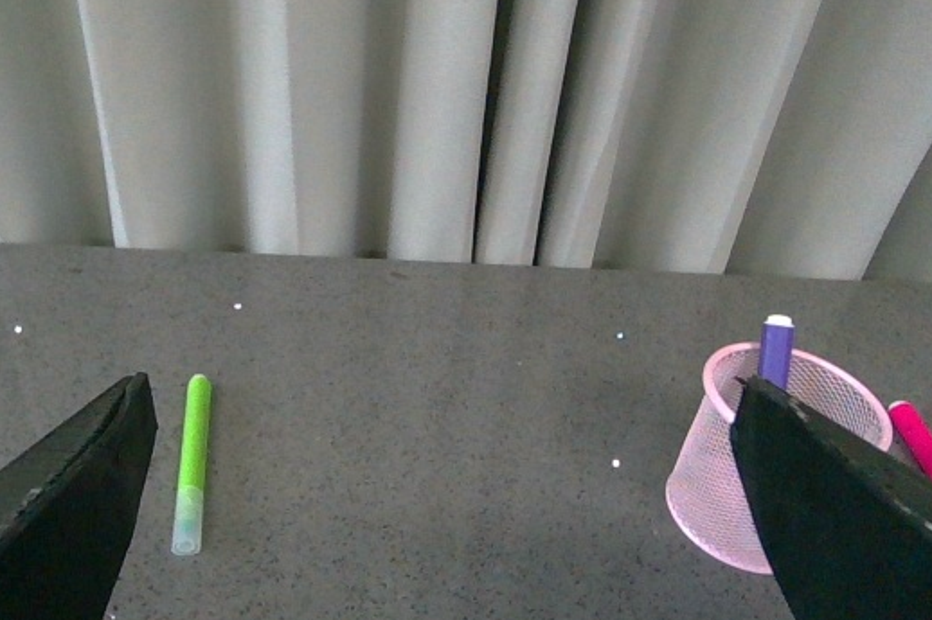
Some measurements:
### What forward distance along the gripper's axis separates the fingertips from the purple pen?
Approximately 239mm.

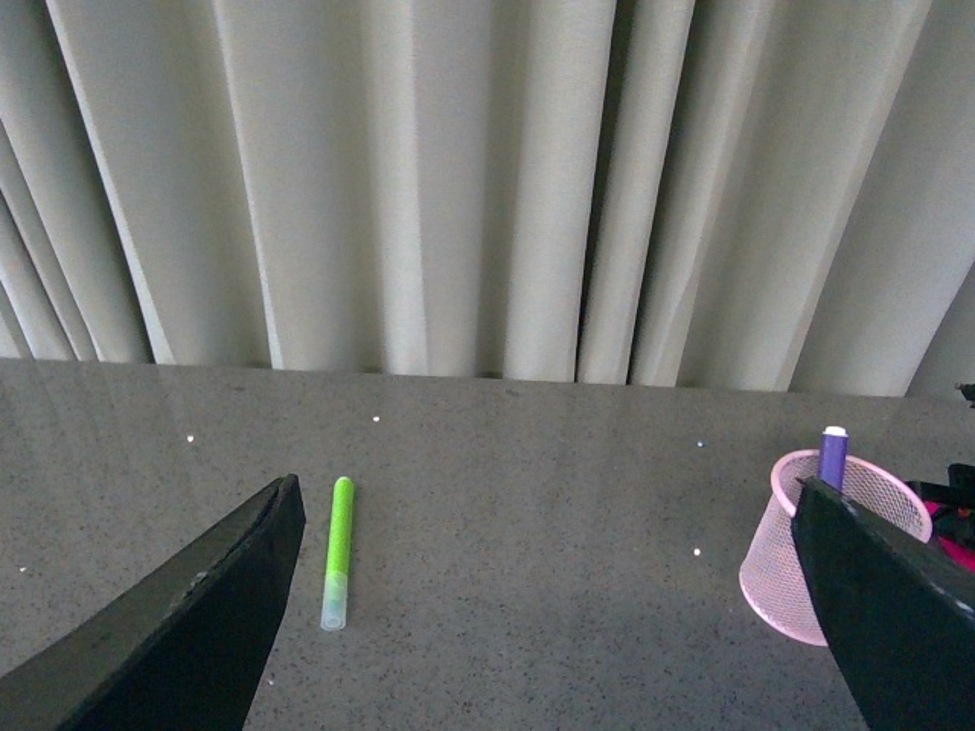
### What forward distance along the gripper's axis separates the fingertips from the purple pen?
Approximately 243mm.

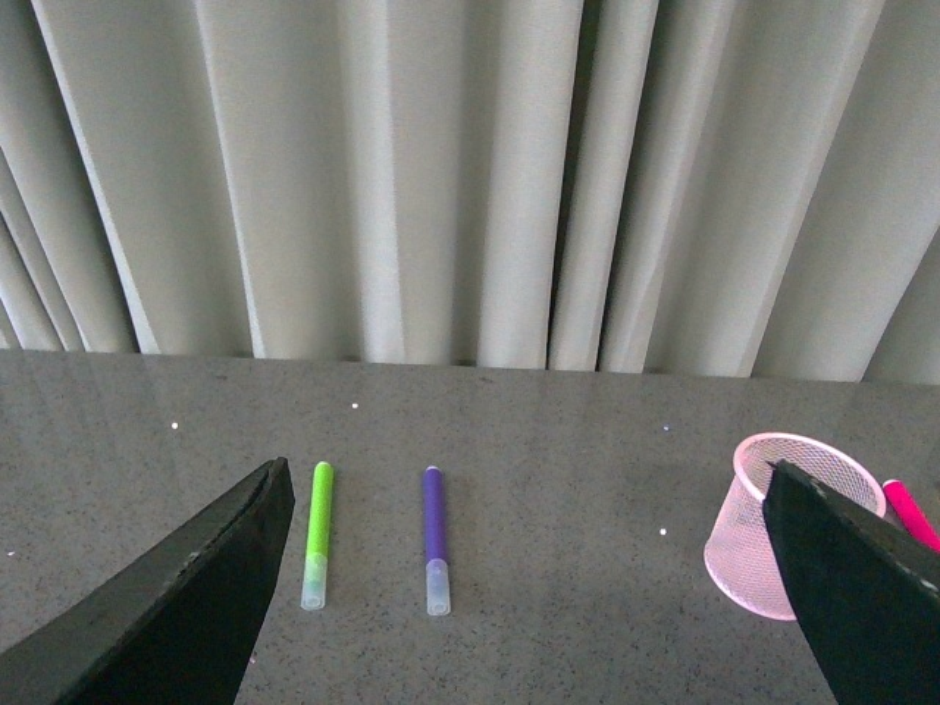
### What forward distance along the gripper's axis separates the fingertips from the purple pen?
Approximately 236mm.

